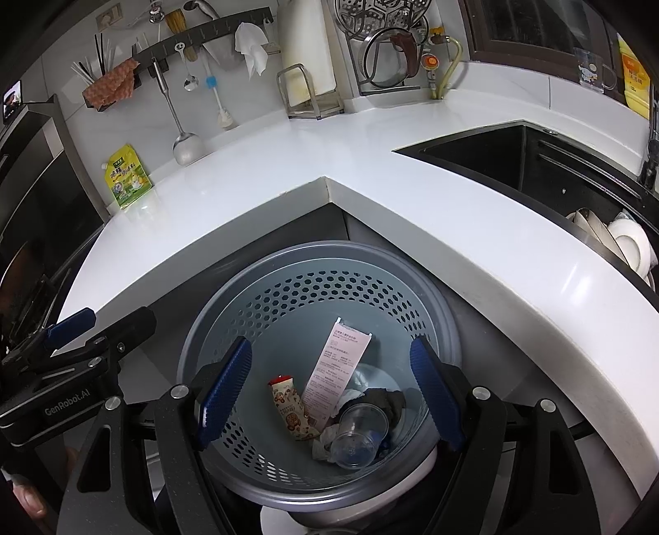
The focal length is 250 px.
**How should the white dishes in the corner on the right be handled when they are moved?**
They should be gripped gently and lifted one at a time to avoid chipping them.

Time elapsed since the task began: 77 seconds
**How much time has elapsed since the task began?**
77 seconds have elapsed since the task began.

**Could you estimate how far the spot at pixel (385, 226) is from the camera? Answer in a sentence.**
The spot at pixel (385, 226) lies at roughly 0.215 meters from the camera.

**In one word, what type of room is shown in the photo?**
Kitchen

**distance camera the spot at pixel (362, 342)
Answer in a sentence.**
The range from the camera to the spot at pixel (362, 342) is 0.341 meters.

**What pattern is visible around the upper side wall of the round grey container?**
Rows of small holes

